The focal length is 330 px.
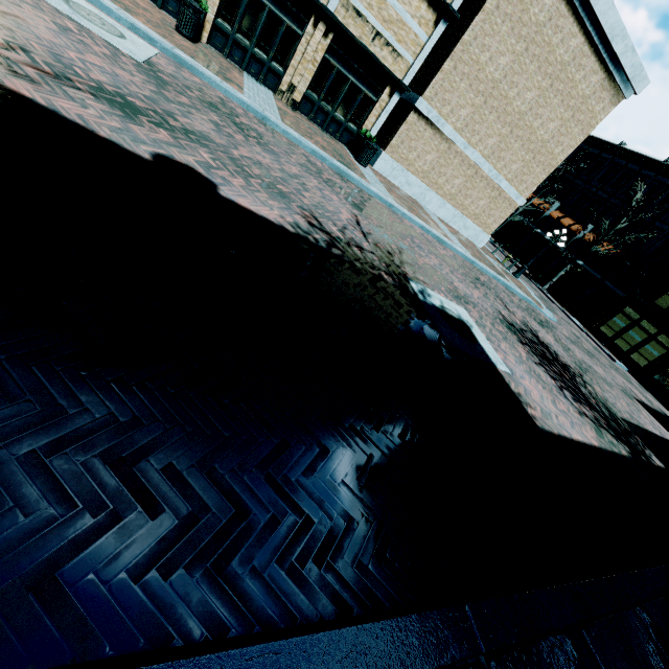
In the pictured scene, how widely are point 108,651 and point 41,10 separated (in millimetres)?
8471

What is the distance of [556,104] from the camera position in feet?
54.1

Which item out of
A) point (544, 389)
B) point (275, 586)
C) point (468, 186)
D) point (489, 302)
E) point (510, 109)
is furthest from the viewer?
point (468, 186)

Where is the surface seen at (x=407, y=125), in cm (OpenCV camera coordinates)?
(345, -990, 1588)

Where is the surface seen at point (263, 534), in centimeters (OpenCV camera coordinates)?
(-39, 111, 186)

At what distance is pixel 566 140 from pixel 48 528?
24069 millimetres

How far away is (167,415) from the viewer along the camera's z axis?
2004 mm

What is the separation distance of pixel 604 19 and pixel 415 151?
892 cm

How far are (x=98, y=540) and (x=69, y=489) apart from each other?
0.27 metres

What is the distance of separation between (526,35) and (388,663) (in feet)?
68.1

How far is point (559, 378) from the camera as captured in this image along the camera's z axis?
9.09 metres

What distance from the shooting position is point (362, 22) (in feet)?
42.5

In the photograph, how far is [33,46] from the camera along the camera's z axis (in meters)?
4.32

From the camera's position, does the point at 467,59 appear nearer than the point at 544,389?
No

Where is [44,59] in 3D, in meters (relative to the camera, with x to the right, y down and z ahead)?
(-3.69, -3.50, 4.25)

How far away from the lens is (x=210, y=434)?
2.08 meters

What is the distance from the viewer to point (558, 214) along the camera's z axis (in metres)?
35.5

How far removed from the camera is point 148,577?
4.79 ft

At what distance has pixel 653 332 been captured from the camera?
23.7m

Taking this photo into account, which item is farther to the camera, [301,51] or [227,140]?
[301,51]

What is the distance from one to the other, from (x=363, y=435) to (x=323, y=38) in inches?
634

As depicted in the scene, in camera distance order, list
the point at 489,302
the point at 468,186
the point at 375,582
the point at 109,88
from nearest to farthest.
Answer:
1. the point at 375,582
2. the point at 109,88
3. the point at 489,302
4. the point at 468,186

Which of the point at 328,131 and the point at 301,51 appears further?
the point at 328,131
